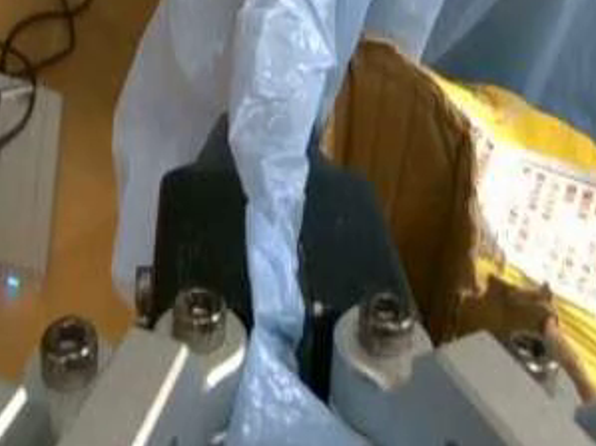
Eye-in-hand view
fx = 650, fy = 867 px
Please estimate how far the surface at (14, 70) lies from the surface at (537, 227).
1024mm
dist the surface at (64, 182) to the surface at (38, 206)?
88mm
The surface at (88, 2) to the surface at (110, 40), how far?
78mm
How far from the camera would you say the surface at (14, 70) is?
1014mm
what is distance of the surface at (88, 2) to the camera
1165mm
